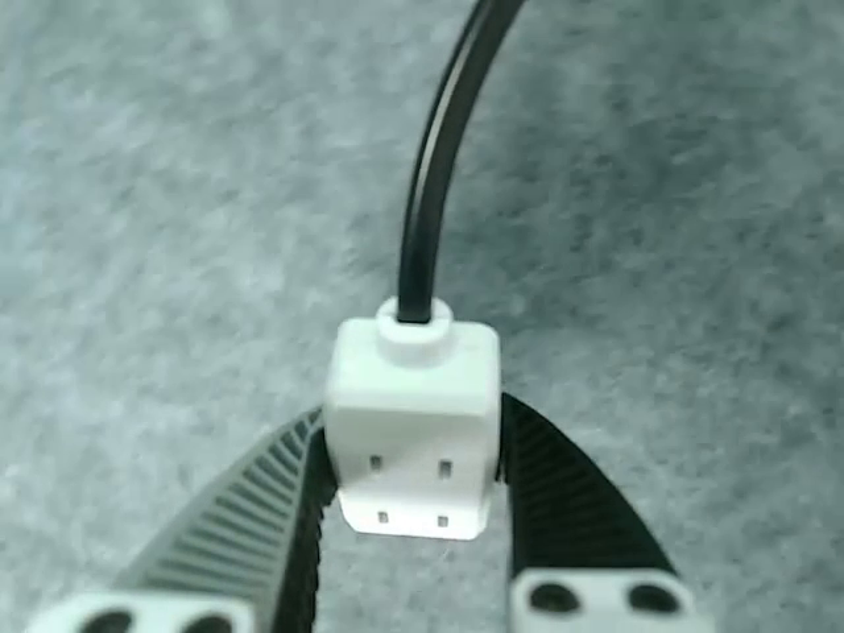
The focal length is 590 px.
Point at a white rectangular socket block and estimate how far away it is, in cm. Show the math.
Pixel: (412, 412)
Endpoints: (324, 417), (498, 422)
Size in the image = √((498 − 324)² + (422 − 417)²) = 174 px
Real size ≈ 3.0 cm
Depth = focal length × real size ÷ size in the image = 590 × 3.0 ÷ 174 = 10.2 cm
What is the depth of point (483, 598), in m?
0.173
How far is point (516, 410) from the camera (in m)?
0.117
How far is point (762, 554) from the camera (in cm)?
17.3
